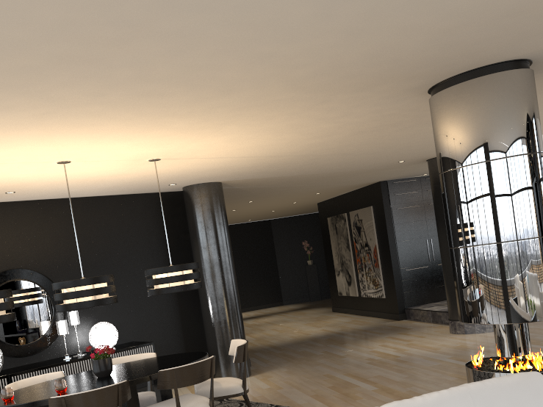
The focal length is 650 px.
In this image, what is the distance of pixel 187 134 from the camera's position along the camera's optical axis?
18.3 feet

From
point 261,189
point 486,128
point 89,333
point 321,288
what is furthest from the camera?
point 321,288

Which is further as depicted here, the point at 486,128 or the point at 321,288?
the point at 321,288

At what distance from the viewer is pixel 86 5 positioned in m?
2.75

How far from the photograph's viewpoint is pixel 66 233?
27.4 ft

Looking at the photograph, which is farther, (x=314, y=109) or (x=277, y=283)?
(x=277, y=283)

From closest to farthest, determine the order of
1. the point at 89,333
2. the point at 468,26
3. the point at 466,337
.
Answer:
the point at 468,26
the point at 89,333
the point at 466,337

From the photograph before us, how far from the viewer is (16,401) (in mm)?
5221

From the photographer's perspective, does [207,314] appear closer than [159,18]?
No

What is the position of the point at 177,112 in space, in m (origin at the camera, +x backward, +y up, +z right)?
(-4.74, 0.64, -0.66)

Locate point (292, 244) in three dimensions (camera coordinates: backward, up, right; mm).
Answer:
(-20371, -1284, 647)

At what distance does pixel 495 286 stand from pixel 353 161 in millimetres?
4582

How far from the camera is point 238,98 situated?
15.0 feet

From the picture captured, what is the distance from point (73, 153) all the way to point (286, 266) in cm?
1499

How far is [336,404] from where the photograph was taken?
6534 mm

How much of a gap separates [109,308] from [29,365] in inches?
49.5

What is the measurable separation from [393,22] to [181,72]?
1.21 metres

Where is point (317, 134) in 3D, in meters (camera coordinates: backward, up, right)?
(-6.42, 0.67, 0.45)

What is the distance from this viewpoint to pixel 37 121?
4.46 m

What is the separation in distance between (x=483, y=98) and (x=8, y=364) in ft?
20.1

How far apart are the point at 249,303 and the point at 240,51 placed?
16839 mm

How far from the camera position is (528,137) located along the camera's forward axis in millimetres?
4540

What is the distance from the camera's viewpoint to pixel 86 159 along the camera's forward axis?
6017 millimetres
